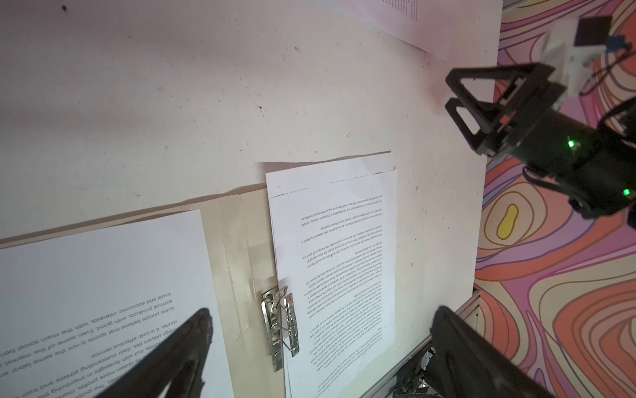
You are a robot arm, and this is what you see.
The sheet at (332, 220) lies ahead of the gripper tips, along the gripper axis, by 183 millimeters.
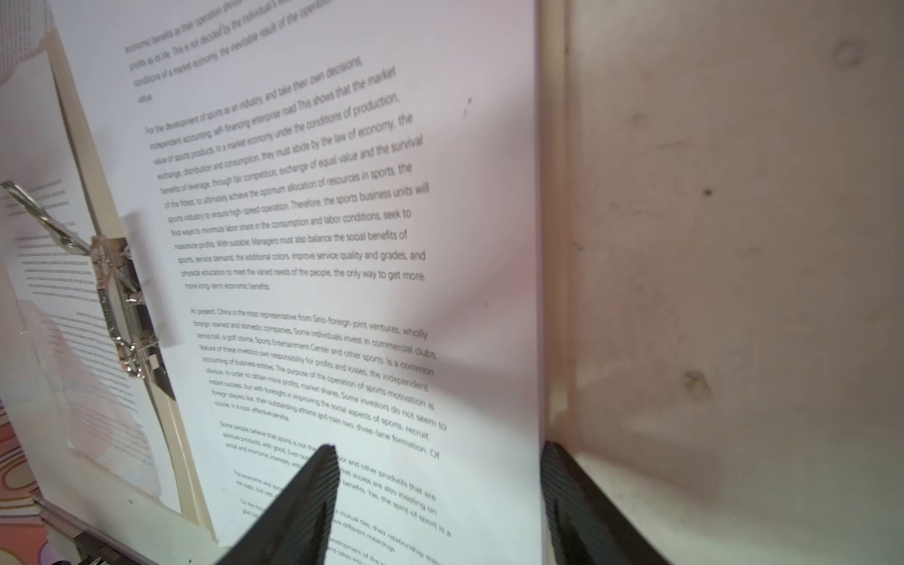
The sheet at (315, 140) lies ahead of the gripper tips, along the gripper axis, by 61 millimeters.
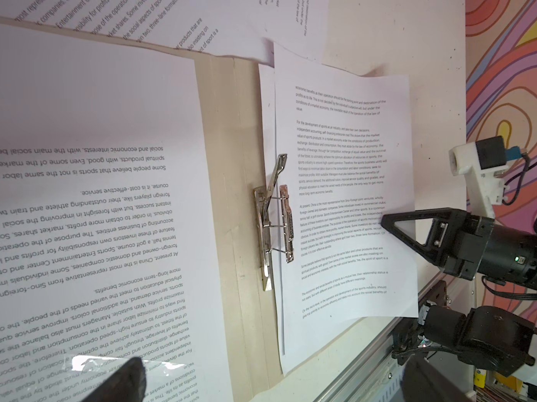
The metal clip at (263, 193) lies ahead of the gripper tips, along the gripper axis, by 180 millimeters.
